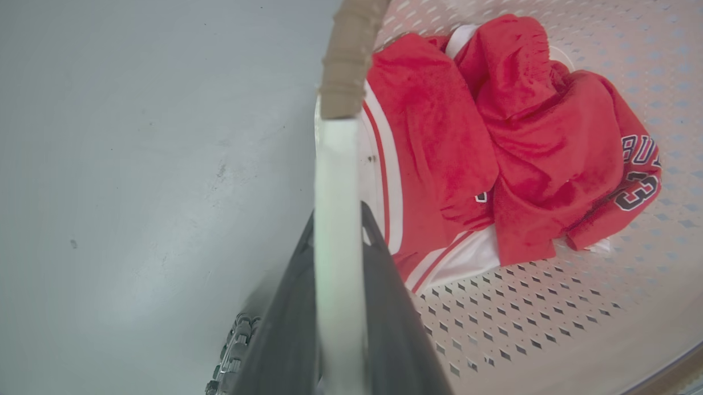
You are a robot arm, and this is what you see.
Query: How long would a straight line from the surface at (95,285) to the surface at (192,74) be in cm? Just the number.
Result: 34.6
Query: Please tell me the depth of the surface at (59,249) as seen from the camera. Give it in cm. Just the number.
Result: 39.1
Query: What depth would a depth sensor at the camera report for the surface at (192,74) in cm? Just the number.
Result: 39.3
Query: More than 20 centimetres between the camera and the surface at (102,157)?
Result: Yes.
Query: How far is the surface at (102,92) from where the picture was taken in cm? Just the number.
Result: 37.7
Query: How far would I have to move to get from the surface at (102,92) to the surface at (59,249) in a straight line in cm? Just the number.
Result: 24.2
Query: Depth estimate for the surface at (153,255), please. Give it in cm. Just the number.
Result: 40.8
Query: What is the distance between the camera and the surface at (177,118) in cm? Just the number.
Result: 39.8
